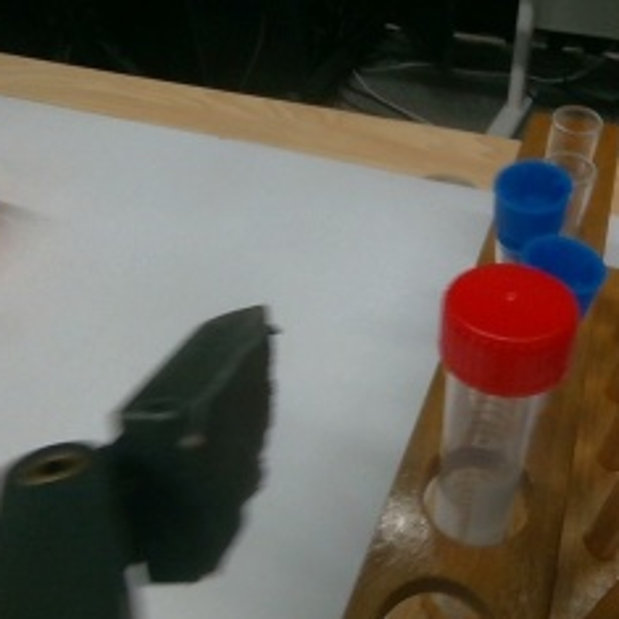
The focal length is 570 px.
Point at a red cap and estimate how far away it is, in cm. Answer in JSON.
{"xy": [512, 312], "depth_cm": 8.7}
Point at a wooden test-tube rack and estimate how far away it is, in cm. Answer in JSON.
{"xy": [530, 583], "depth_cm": 10.6}
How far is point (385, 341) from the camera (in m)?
0.259
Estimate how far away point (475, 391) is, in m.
0.090
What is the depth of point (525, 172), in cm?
12.3
